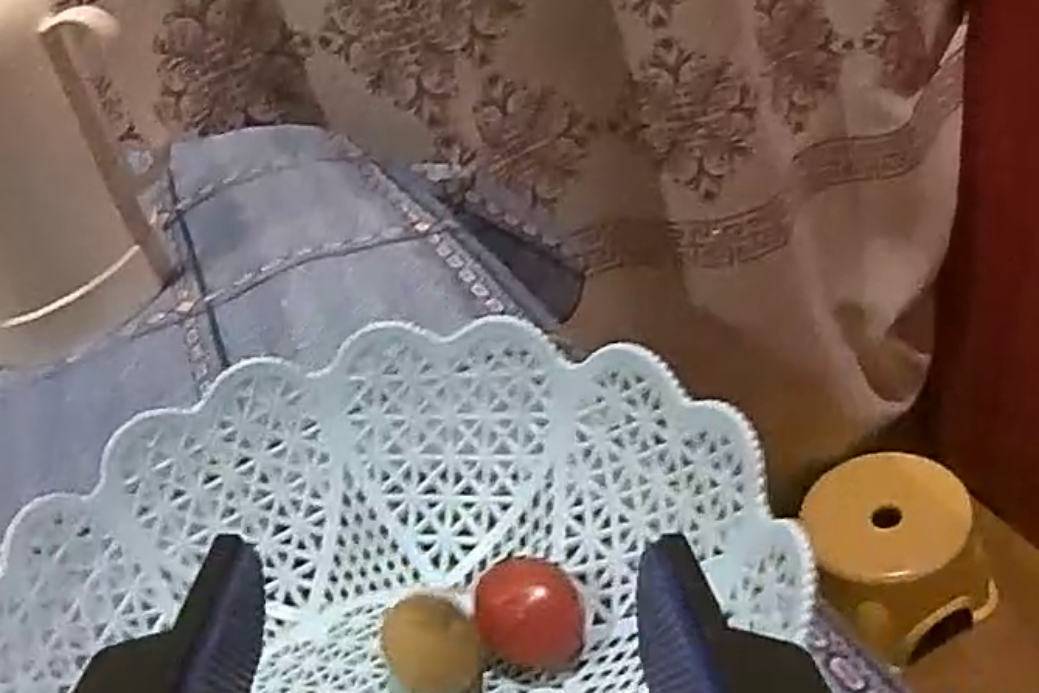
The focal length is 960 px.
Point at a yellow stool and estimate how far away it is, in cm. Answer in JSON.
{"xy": [896, 547], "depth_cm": 91.5}
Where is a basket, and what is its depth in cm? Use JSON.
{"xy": [454, 407], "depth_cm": 28.4}
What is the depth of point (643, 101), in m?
0.77
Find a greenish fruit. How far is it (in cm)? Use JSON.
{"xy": [430, 648], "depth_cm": 22.7}
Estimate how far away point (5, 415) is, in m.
0.42
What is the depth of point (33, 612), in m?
0.25
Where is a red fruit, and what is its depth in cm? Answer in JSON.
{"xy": [531, 612], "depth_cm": 22.8}
